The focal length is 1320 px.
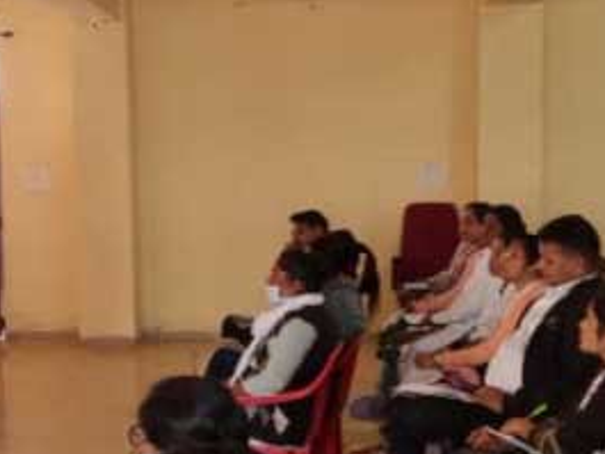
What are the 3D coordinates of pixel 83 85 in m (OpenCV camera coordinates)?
(-1.44, -0.93, 8.62)

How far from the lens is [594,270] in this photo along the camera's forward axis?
4.44 meters

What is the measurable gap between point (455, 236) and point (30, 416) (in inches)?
122

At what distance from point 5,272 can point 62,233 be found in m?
0.48

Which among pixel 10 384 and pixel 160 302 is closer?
pixel 10 384

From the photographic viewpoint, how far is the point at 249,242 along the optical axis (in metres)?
8.93

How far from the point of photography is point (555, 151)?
8604mm

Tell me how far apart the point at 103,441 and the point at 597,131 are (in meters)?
4.17

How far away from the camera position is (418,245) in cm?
834

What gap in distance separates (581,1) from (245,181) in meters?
2.39

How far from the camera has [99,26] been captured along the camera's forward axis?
852 cm

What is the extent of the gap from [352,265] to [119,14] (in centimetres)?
325

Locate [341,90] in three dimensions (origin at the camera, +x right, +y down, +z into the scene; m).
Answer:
(0.24, -0.89, 8.79)

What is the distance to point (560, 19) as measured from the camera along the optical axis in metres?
8.51

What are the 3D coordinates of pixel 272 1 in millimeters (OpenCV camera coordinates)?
(-203, -1469, 8721)

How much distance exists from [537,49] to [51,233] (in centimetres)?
344

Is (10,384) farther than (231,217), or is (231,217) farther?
(231,217)

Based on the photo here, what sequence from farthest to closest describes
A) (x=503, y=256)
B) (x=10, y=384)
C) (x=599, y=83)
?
(x=599, y=83) > (x=10, y=384) > (x=503, y=256)

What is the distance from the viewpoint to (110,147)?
340 inches

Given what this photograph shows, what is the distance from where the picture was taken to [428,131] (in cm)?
881

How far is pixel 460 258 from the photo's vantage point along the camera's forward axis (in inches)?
273

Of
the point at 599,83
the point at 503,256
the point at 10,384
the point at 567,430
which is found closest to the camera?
the point at 567,430

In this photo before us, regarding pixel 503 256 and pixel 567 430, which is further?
pixel 503 256
